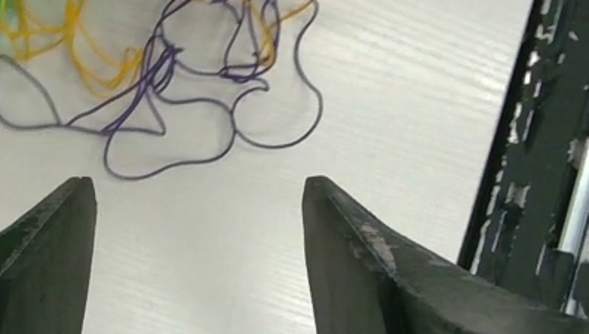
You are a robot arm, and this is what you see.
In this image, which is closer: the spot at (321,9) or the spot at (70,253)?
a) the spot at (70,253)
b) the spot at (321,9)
a) the spot at (70,253)
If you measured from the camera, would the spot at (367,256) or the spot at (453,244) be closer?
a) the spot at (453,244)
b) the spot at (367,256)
b) the spot at (367,256)
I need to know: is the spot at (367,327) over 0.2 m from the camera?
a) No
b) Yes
a) No
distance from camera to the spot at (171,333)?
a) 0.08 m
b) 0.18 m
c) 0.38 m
c) 0.38 m
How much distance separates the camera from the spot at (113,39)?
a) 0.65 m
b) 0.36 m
b) 0.36 m
